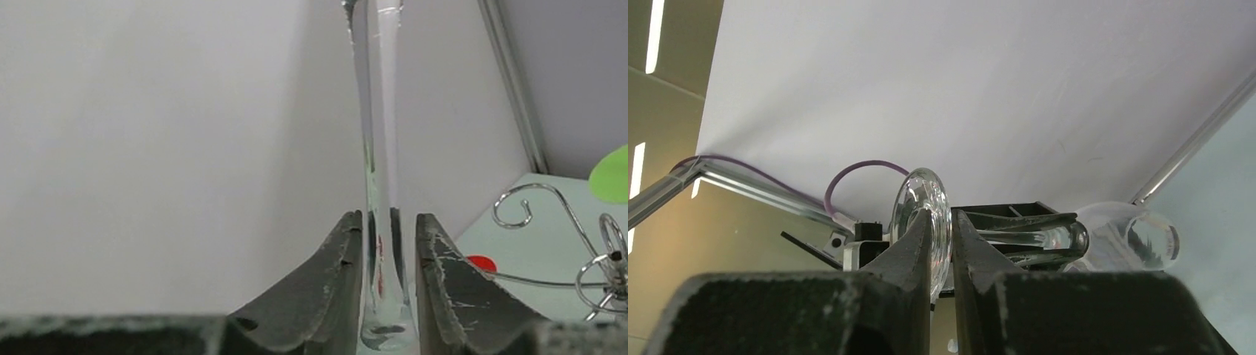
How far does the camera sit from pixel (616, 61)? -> 81.0 cm.
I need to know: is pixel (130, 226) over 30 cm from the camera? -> Yes.
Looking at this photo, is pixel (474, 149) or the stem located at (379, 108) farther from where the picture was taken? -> Pixel (474, 149).
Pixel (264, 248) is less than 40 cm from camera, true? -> No.
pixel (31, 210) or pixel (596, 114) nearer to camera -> Pixel (31, 210).
